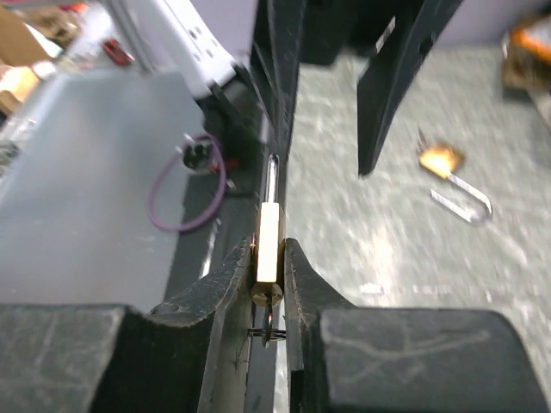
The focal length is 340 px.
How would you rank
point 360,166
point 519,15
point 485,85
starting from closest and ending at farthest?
point 360,166 < point 485,85 < point 519,15

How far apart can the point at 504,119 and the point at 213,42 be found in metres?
0.48

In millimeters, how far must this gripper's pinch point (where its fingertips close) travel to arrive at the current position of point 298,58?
101

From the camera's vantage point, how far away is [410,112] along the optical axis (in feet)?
1.96

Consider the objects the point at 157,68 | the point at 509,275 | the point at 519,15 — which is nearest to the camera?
the point at 509,275

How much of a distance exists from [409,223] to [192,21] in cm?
39.3

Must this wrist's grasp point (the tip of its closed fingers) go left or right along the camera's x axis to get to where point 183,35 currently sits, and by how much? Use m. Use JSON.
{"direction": "left", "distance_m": 0.117}

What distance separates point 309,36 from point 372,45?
0.05 meters

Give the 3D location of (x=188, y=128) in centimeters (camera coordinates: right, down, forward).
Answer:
(-17.6, -14.4, 64.3)

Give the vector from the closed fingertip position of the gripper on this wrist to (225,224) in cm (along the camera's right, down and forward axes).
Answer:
(-8.0, 1.1, 36.1)

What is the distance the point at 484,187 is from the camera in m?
0.49

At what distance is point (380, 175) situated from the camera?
0.53 m

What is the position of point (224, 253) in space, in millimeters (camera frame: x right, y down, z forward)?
(-82, 69, 483)

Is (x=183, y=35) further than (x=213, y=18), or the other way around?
(x=213, y=18)

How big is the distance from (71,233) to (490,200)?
64.0 cm

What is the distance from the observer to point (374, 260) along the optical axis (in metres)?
0.45

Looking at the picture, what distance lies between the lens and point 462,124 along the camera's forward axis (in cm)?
56.5

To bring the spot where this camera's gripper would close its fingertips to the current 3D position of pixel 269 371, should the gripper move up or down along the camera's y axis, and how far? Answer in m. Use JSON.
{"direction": "down", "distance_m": 0.176}

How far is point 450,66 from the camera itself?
0.65m

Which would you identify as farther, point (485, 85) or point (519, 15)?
point (519, 15)

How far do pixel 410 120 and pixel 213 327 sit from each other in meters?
0.60

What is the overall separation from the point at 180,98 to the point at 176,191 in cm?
24.7

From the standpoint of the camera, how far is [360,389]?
2.9 centimetres

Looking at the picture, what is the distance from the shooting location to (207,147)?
1.904 feet

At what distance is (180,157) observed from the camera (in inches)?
23.65

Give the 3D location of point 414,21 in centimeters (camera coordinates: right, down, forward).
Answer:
(6.7, -9.3, 17.0)

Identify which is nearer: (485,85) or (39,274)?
(39,274)
